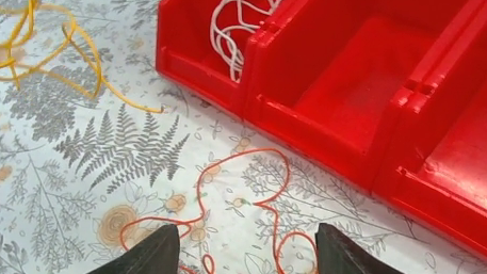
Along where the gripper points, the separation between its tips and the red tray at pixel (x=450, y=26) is 168 mm.
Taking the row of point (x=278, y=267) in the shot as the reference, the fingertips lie above it.
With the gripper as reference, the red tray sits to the right.
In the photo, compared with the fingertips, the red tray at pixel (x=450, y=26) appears higher.
